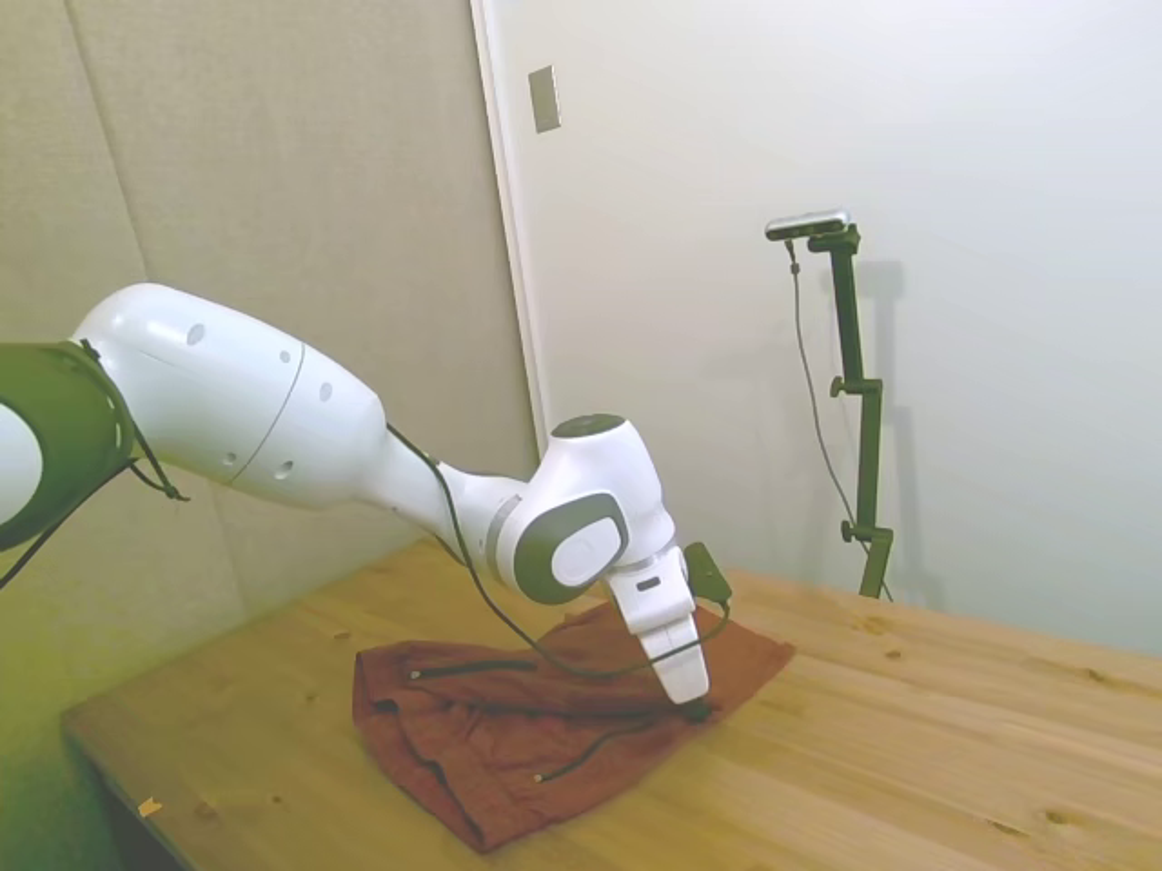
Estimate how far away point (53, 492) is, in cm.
34.2
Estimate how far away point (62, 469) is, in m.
0.34
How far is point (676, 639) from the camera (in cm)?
61.9
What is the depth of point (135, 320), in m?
0.40
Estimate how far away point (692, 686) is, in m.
0.63
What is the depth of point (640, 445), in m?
0.63
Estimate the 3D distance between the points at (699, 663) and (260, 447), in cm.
40.1
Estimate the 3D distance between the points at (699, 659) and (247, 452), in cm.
40.5
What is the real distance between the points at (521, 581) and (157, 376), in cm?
30.2
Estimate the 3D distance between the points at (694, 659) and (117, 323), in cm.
49.6
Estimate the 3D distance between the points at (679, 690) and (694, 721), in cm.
12.9
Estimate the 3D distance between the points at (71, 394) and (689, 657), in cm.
48.8
